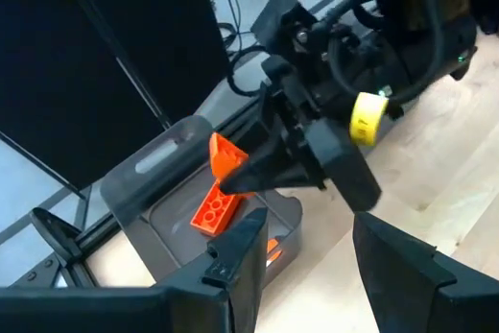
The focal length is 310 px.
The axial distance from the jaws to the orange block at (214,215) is 212 mm.
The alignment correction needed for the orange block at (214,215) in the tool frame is 88 mm left and 103 mm down.
